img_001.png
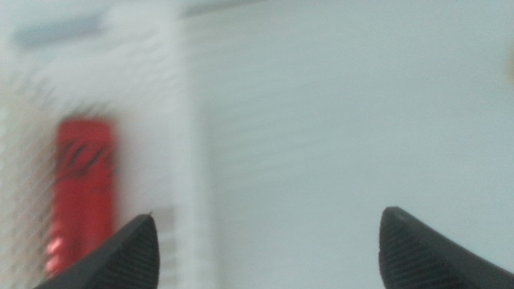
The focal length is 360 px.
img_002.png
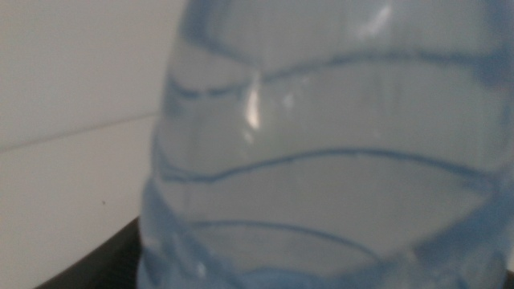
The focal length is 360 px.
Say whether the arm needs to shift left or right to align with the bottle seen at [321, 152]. right
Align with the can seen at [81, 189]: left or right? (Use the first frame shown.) left
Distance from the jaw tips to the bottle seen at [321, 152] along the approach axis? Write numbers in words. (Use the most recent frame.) six inches
